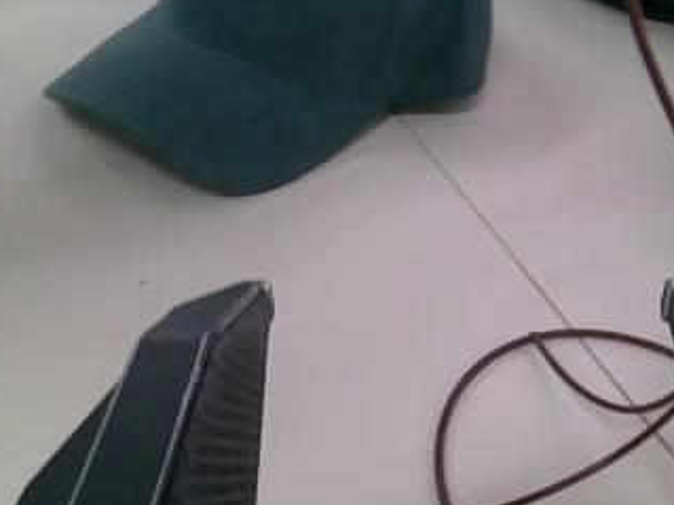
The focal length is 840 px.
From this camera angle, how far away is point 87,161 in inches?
17.15

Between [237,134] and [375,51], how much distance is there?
9.7 centimetres

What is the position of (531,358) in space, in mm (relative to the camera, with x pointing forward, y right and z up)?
(378, 88, -48)

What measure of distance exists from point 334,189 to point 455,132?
0.10 meters

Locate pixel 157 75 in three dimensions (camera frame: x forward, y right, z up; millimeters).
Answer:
(440, -93, 93)

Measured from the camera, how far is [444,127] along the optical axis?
19.95 inches

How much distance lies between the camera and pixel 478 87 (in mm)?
516

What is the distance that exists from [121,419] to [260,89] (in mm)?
398

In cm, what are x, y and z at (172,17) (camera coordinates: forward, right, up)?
(46.4, -9.0, 12.9)

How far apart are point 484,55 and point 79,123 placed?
0.24 meters

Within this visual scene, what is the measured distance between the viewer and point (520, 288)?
411 mm

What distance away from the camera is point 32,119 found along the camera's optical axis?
45.4cm

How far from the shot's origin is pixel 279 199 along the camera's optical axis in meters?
0.44

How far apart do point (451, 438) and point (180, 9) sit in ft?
0.90

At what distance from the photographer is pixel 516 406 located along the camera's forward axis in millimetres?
355

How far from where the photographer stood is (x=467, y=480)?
326mm

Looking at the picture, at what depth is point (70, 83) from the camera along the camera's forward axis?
44.8cm

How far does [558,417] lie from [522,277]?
85 mm
